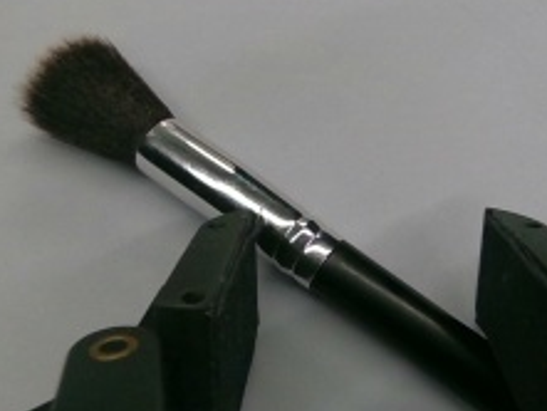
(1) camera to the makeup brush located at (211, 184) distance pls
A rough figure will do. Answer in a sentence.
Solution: From the lens, the makeup brush located at (211, 184) is about 10 centimeters away.
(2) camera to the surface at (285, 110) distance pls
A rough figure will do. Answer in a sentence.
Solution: From the lens, the surface at (285, 110) is about 13 centimeters away.
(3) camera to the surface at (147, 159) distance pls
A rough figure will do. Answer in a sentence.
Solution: From the lens, the surface at (147, 159) is about 12 centimeters away.
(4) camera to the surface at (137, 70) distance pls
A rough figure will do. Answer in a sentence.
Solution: From the lens, the surface at (137, 70) is about 14 centimeters away.
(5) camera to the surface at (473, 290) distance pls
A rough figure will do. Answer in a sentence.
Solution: From the lens, the surface at (473, 290) is about 11 centimeters away.
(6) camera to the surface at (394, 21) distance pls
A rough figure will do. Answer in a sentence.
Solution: From the lens, the surface at (394, 21) is about 14 centimeters away.
